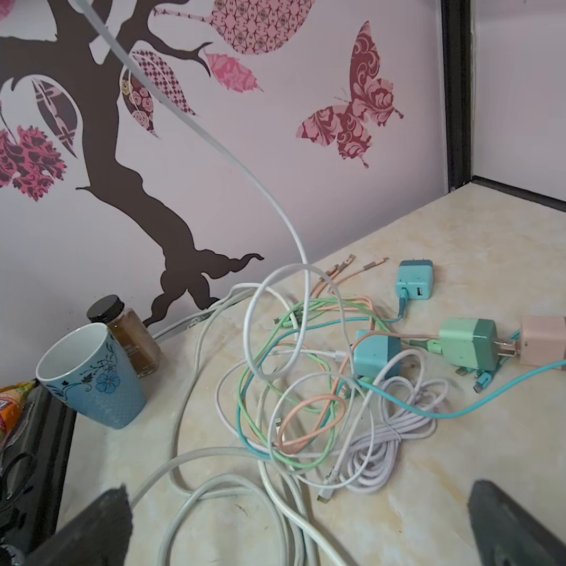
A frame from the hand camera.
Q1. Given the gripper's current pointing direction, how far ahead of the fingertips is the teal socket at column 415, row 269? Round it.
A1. About 35 cm

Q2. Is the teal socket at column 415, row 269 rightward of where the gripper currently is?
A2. Yep

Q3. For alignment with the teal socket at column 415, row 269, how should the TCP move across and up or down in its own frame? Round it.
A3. Right by 15 cm, down by 8 cm

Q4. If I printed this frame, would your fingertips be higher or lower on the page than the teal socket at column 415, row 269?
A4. Lower

